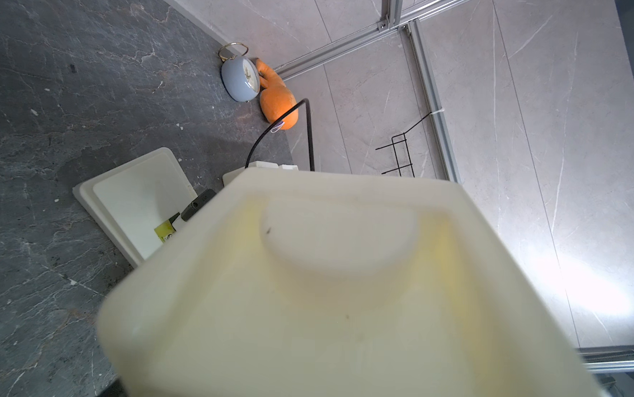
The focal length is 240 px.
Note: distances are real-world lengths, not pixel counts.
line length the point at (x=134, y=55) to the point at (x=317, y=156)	59 centimetres
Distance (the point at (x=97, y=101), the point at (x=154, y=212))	13 centimetres
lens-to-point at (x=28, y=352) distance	18 centimetres
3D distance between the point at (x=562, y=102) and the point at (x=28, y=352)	105 centimetres
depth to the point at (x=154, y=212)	27 centimetres
